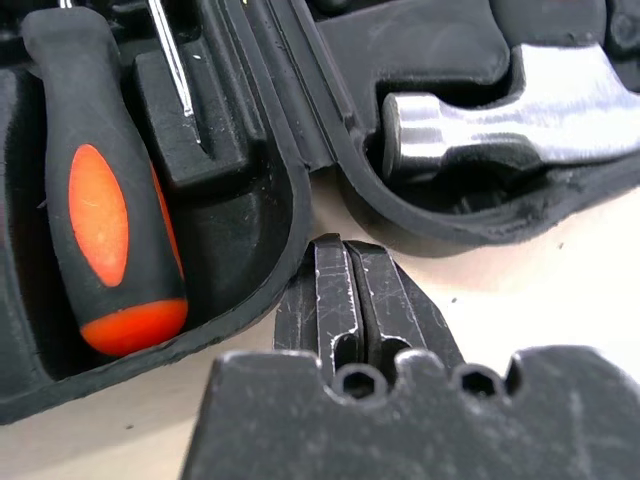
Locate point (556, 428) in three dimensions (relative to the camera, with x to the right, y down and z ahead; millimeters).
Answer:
(26, 21, 42)

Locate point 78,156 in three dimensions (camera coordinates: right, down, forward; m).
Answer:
(-0.058, -0.020, 0.095)

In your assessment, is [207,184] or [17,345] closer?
[17,345]

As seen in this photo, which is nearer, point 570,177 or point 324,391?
point 324,391

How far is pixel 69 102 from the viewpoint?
0.10 metres

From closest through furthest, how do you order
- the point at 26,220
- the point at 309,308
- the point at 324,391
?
the point at 324,391, the point at 309,308, the point at 26,220

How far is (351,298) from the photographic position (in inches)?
2.74

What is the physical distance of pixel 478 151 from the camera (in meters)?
0.10

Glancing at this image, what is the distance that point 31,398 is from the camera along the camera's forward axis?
73 millimetres

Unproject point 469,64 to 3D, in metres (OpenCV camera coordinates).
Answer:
(0.042, -0.047, 0.107)

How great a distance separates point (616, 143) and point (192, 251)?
0.383 feet

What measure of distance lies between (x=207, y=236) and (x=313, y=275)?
0.05 meters

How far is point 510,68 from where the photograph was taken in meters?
0.11

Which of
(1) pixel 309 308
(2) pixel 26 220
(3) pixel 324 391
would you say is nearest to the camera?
(3) pixel 324 391

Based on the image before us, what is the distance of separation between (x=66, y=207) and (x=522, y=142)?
0.11 m

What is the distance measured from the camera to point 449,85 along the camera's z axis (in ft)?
0.35

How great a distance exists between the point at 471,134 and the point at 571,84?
32 mm

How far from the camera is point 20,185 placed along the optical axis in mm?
97

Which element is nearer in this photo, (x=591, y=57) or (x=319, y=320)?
(x=319, y=320)

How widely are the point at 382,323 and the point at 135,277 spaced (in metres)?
0.06

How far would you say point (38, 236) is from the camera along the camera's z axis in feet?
0.31

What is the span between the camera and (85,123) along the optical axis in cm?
9.8

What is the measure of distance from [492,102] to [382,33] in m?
0.04
